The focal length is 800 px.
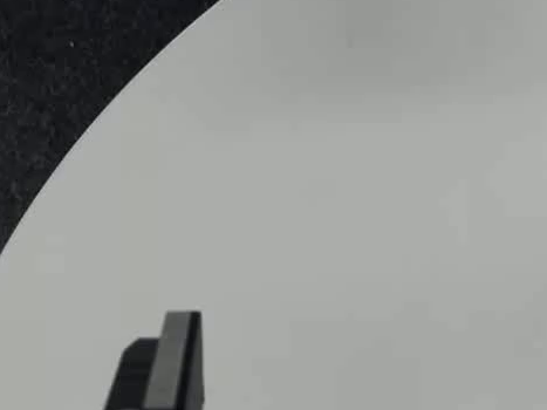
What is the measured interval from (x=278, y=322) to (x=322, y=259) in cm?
5.1

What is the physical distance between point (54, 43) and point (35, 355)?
89.5 cm

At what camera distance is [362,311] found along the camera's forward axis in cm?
50.6

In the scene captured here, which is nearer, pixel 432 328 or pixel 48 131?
pixel 432 328

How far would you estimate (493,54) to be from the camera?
1.557 feet

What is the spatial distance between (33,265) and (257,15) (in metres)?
0.222

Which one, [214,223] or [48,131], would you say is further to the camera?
[48,131]

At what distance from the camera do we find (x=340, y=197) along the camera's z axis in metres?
0.499

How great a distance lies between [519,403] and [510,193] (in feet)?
0.433

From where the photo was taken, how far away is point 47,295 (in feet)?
1.771

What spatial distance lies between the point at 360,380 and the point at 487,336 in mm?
85

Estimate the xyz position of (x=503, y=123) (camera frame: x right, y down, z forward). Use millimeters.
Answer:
(135, -48, 479)

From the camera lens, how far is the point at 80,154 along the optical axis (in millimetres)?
522

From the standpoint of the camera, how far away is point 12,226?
139.4 centimetres

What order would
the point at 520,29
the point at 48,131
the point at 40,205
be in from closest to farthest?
the point at 520,29
the point at 40,205
the point at 48,131

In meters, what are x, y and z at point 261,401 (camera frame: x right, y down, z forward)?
(-0.008, 0.130, 0.525)

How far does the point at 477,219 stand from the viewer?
0.488m

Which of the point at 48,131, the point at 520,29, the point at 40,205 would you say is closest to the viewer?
the point at 520,29

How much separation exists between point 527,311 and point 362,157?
0.138m

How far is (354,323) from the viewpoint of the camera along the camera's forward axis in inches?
20.01

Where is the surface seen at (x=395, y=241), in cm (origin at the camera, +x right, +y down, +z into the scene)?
(7.5, 2.3, 49.7)

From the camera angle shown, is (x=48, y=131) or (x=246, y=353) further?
(x=48, y=131)

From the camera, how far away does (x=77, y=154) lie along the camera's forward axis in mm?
522
